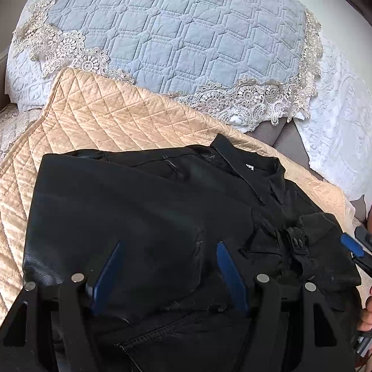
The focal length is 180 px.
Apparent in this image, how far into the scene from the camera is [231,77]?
0.28 metres

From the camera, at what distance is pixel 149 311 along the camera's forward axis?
11.1 centimetres

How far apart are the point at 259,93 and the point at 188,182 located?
242mm

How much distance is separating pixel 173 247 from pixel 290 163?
0.41 m

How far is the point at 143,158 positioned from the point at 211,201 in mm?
103

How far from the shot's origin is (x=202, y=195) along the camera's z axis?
0.23 meters

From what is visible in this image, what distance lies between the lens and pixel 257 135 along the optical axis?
0.36 metres

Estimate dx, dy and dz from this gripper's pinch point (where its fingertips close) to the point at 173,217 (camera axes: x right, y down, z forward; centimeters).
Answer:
(0.0, -0.9, 5.6)

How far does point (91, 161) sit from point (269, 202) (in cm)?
28.0

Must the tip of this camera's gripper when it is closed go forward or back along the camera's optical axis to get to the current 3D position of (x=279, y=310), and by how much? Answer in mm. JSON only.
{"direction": "back", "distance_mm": 68}

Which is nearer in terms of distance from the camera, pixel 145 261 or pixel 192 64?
pixel 145 261

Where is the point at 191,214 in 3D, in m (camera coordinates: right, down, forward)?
(0.007, 0.032, 0.196)

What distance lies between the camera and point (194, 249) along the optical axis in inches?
6.33

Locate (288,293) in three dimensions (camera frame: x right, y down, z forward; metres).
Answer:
(0.063, 0.061, 0.077)

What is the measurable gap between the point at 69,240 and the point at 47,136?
16.8 cm

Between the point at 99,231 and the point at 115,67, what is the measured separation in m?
0.28

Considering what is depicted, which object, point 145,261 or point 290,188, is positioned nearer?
point 145,261

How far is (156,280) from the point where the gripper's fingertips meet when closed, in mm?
39

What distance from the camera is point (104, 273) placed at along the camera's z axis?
7.2 cm

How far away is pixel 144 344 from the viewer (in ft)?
0.29

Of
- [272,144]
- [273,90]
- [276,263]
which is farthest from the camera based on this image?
[272,144]

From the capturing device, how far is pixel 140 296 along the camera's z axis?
0.12 metres

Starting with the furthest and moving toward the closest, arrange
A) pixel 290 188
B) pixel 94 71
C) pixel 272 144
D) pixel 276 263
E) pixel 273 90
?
pixel 272 144 > pixel 290 188 > pixel 273 90 > pixel 94 71 > pixel 276 263

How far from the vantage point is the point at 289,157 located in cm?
44.6

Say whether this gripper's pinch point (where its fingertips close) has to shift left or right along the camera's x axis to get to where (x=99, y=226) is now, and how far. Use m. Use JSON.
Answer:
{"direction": "left", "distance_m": 0.066}

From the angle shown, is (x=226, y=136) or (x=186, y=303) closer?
(x=186, y=303)

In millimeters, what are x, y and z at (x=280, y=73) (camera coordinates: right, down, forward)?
(208, -243, 280)
